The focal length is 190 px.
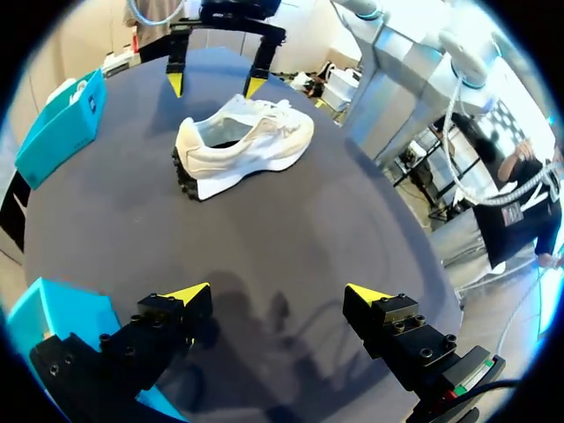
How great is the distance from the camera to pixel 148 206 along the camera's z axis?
25.0 cm

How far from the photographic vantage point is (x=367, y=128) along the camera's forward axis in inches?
26.58

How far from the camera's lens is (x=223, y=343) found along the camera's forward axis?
0.642 ft

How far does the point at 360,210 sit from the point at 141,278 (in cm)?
40.8

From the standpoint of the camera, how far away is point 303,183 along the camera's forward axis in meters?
0.347

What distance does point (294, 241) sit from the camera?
0.951ft

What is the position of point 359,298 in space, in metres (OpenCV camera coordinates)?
(0.043, 0.045, 0.087)

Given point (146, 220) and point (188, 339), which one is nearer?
point (188, 339)

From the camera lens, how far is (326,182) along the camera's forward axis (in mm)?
364

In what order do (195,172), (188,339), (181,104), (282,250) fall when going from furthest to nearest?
(181,104)
(282,250)
(195,172)
(188,339)

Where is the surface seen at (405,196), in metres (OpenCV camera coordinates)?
(1.351, -0.200, 1.676)

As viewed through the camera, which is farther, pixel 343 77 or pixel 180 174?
pixel 343 77

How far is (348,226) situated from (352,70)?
2.697 m

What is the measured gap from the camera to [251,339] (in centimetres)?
20.7

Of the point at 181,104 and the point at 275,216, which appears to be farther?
the point at 181,104

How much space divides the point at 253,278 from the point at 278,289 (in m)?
0.040

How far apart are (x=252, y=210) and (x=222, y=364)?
0.783 feet

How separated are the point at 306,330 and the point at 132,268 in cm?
27.1

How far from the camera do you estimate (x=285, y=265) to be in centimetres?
26.8

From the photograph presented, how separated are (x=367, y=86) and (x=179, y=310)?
0.916 metres

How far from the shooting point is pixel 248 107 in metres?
0.268

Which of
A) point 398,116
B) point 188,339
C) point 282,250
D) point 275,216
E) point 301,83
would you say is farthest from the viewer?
point 301,83

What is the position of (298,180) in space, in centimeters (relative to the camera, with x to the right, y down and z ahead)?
(3.4, -6.7, 34.8)
